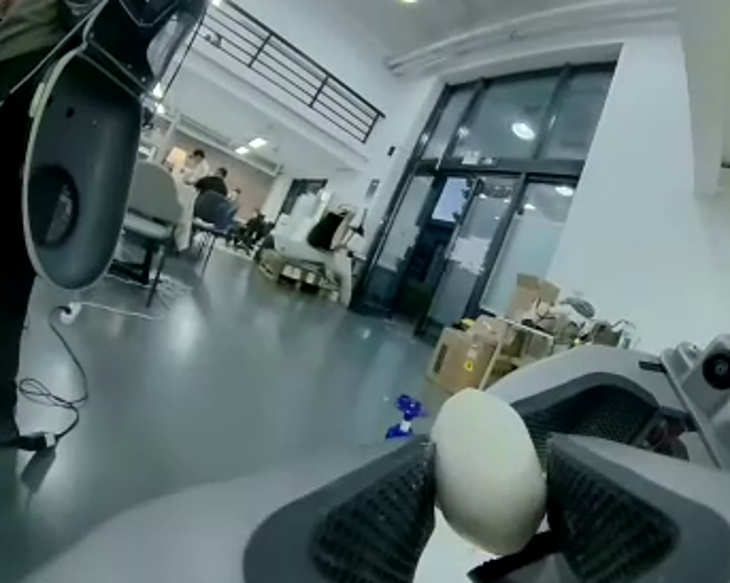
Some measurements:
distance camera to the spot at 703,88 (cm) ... 89.5
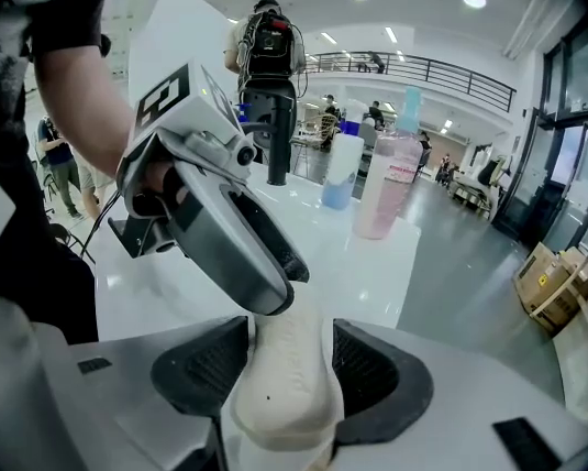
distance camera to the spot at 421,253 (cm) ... 112.1
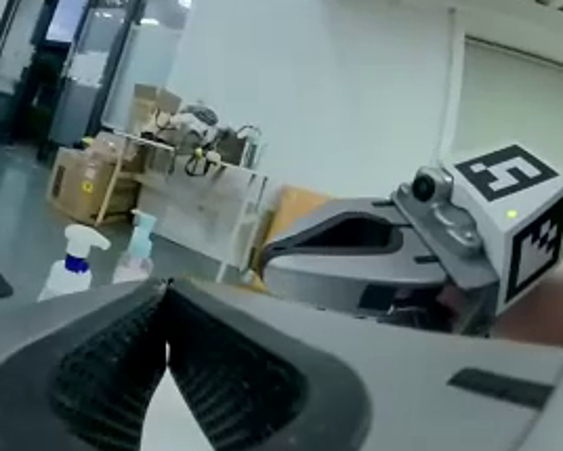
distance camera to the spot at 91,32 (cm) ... 279.2
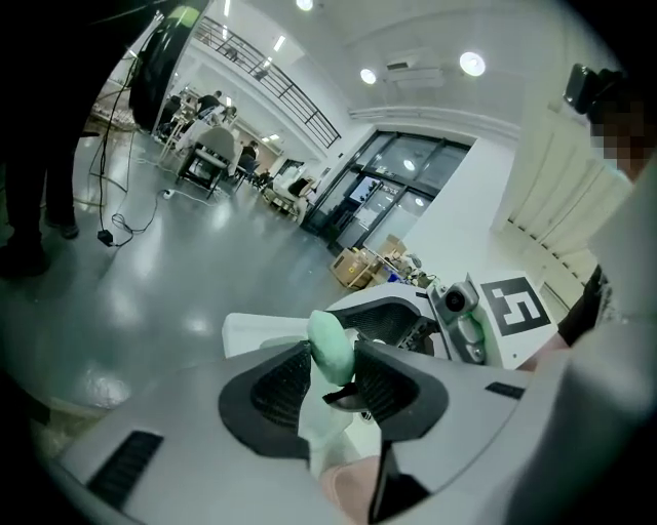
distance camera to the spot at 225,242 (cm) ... 121.3
